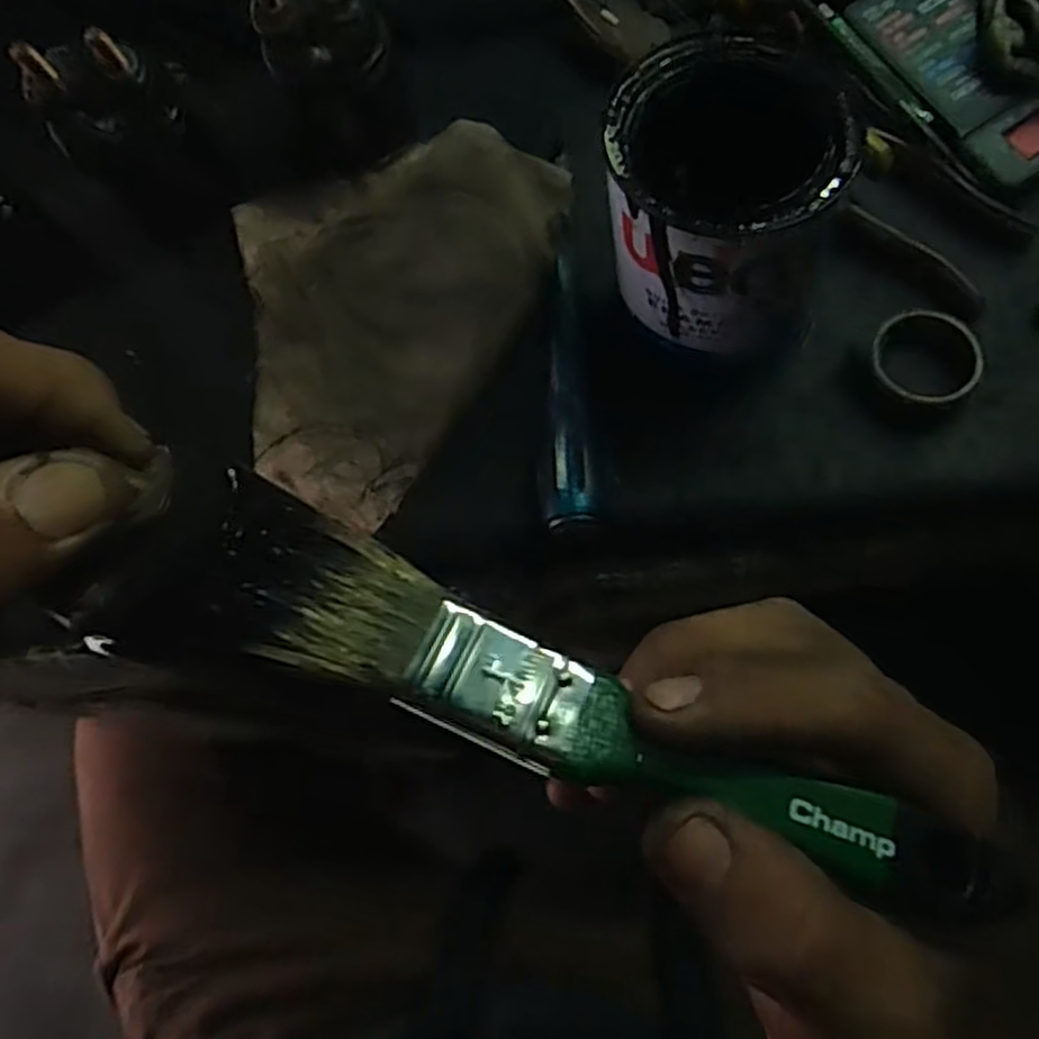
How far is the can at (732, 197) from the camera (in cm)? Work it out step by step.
Opposite edges: (732, 35), (732, 362)
True size across the line of sight ≈ 11.7 cm
Size in pixels = 362 - 35 = 327 px
Focal length ≈ 810 px
Distance from the camera = focal length · true size / size in pixels = 810 · 11.7 / 327 = 29.0 cm
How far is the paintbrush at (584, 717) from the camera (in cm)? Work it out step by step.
Opposite edges: (213, 542), (965, 918)
True size across the line of sight ≈ 17.1 cm
Size in pixels = √((965 - 213)² + (918 - 542)²) = 841 px
Distance from the camera = focal length · true size / size in pixels = 810 · 17.1 / 841 = 16.5 cm
